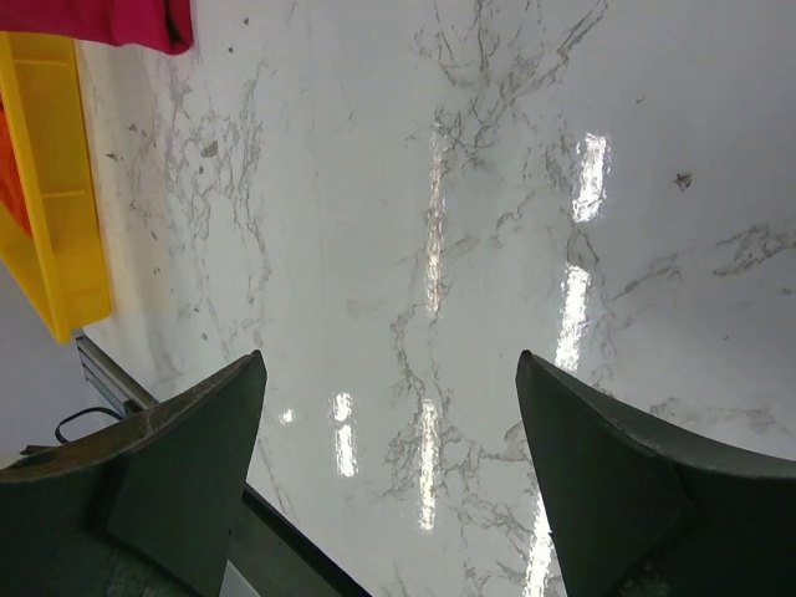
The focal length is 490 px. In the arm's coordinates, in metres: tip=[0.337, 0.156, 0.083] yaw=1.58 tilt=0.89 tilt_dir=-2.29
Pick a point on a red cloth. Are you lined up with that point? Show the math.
Red cloth: pixel (153, 24)
Going straight down, the gripper lands at: (509, 309)
Gap right in the image ~ -0.245 m
Gap up in the image ~ 0.134 m
Image right, in the arm's axes = (cos(yaw), sin(yaw)) = (cos(1.58), sin(1.58)) = (-0.009, 1.000)
Image up, in the arm's axes = (-sin(yaw), cos(yaw)) = (-1.000, -0.009)
Move = gap right * image right + gap up * image up = -0.245 * (-0.009, 1.000) + 0.134 * (-1.000, -0.009) = (-0.132, -0.246) m
Target = tip + move = (0.337, 0.156) + (-0.132, -0.246) = (0.205, -0.090) m
Length of the move = sqrt((-0.132)**2 + (-0.246)**2) = 0.279 m
Lined up (within 0.02 m)? 0.279 >= 0.02, so no
